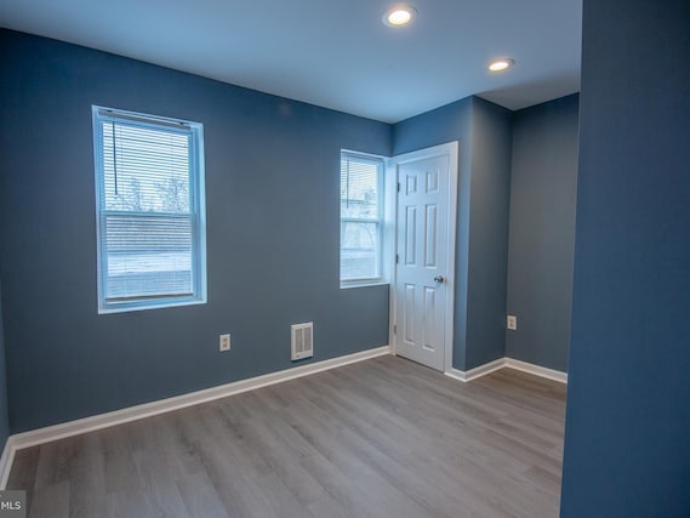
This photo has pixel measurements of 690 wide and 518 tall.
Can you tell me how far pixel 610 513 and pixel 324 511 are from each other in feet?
3.92

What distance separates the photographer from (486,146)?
330 centimetres

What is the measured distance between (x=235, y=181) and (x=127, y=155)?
0.78m

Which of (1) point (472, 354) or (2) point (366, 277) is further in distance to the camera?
(2) point (366, 277)

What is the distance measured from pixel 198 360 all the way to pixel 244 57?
2.29 m

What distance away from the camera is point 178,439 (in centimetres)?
222

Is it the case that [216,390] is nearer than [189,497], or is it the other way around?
[189,497]

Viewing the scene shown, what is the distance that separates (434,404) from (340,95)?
8.97 ft

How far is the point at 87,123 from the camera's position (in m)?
2.21

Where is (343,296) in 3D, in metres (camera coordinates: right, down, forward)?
(-0.02, 0.39, 3.61)

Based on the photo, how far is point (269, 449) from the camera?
215 cm

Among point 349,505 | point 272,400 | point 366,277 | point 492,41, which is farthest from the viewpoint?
point 366,277

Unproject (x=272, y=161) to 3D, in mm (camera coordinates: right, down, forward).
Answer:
(-647, -858, 3042)

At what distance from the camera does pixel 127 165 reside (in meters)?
2.42

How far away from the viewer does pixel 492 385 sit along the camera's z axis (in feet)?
10.5

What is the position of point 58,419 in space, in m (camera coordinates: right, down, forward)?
(-1.86, 1.04, 2.18)

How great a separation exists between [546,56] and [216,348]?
10.7 ft

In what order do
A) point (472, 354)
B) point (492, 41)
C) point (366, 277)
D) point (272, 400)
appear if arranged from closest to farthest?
point (492, 41) → point (272, 400) → point (472, 354) → point (366, 277)

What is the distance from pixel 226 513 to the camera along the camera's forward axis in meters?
1.64

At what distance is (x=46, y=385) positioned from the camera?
84.1 inches

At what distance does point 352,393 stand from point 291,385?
56 cm

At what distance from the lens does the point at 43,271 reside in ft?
6.91
